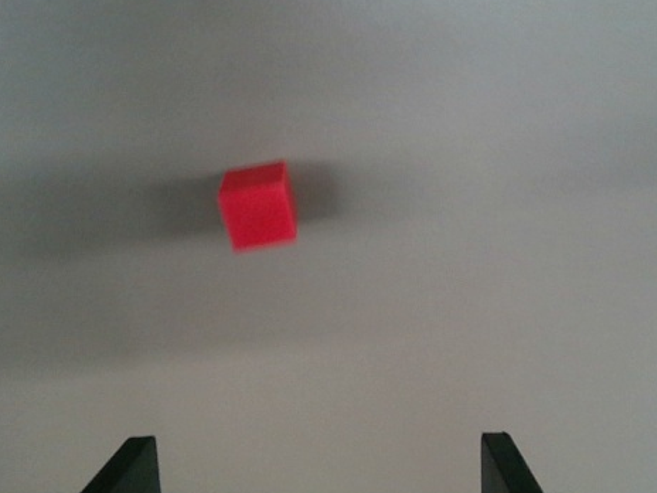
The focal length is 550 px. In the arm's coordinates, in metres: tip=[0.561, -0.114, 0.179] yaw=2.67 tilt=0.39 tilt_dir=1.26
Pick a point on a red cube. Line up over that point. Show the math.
Red cube: pixel (255, 193)
Spot straight below the gripper: (314, 199)
Error right in the image ≈ -0.030 m
Error up in the image ≈ 0.019 m
Image right, in the arm's axes = (cos(yaw), sin(yaw)) = (cos(2.67), sin(2.67)) = (-0.891, 0.454)
Image up, in the arm's axes = (-sin(yaw), cos(yaw)) = (-0.454, -0.891)
Move = error right * image right + error up * image up = -0.030 * (-0.891, 0.454) + 0.019 * (-0.454, -0.891) = (0.018, -0.031) m
New position = tip + move = (0.561, -0.114) + (0.018, -0.031) = (0.579, -0.145) m
Length of the move = sqrt(0.018^2 + (-0.031)^2) = 0.036 m
Lined up before moving (within 0.02 m)? 0.036 >= 0.02, so no
